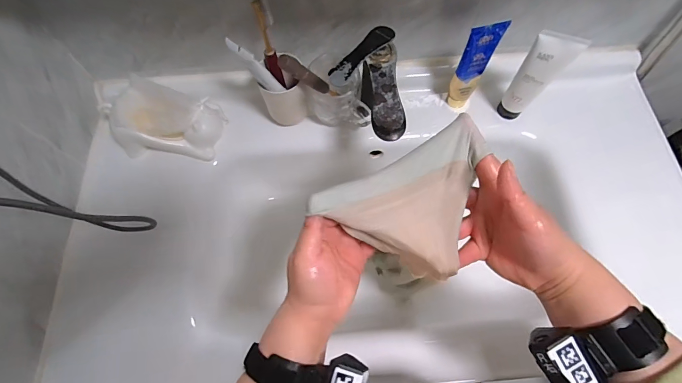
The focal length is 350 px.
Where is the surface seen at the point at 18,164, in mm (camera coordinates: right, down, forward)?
(-399, -33, 428)

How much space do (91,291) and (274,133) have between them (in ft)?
1.151

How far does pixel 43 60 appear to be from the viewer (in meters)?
0.472

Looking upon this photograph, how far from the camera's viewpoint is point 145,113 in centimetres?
50.3

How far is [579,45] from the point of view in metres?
0.429

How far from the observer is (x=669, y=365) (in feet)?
0.827

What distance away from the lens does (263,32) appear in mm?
449

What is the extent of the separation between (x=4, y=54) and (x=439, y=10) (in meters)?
0.565

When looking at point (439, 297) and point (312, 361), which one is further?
point (439, 297)

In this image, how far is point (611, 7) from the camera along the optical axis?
1.684ft

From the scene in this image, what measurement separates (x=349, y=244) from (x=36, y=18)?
513 millimetres

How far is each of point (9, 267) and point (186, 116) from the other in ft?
0.916

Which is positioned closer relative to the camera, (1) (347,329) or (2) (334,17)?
(2) (334,17)

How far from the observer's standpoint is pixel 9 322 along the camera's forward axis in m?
0.401

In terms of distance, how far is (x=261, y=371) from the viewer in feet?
0.977

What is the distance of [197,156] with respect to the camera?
54.5 centimetres

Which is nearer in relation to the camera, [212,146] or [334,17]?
[334,17]

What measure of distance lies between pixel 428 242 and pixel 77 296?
1.564 ft

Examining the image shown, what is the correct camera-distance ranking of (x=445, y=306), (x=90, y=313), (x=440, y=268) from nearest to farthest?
1. (x=440, y=268)
2. (x=90, y=313)
3. (x=445, y=306)

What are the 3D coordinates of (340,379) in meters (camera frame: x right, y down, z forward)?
(0.000, 0.159, 0.292)

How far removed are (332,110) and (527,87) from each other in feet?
0.938

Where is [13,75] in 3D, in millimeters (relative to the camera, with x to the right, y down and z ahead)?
(-407, -145, 430)

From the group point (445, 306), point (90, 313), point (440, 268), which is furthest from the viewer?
point (445, 306)
